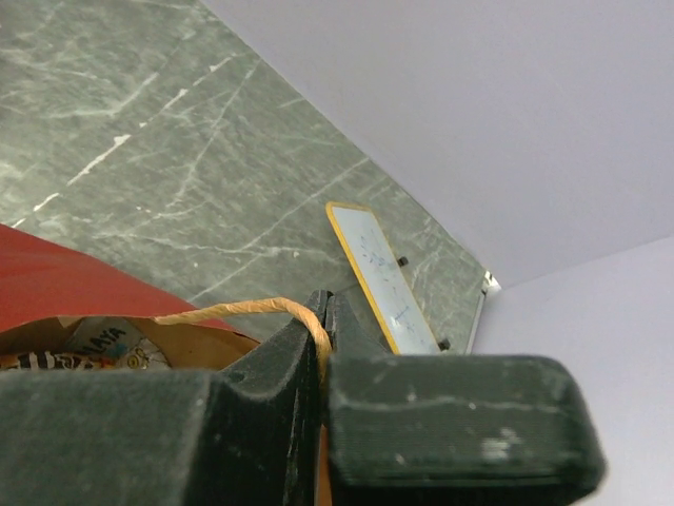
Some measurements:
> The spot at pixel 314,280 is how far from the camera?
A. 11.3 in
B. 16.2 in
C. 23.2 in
C.
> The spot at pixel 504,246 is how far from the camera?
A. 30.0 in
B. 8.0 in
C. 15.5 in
A.
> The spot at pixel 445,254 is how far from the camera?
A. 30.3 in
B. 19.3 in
A.
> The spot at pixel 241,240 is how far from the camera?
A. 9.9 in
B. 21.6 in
B.
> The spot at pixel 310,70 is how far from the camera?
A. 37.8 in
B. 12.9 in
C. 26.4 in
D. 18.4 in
C.
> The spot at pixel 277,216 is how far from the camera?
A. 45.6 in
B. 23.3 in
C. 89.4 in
B.
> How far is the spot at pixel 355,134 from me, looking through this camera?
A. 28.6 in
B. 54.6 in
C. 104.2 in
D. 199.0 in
A.
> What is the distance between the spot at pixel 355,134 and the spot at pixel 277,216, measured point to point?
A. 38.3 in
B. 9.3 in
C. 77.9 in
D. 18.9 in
B.
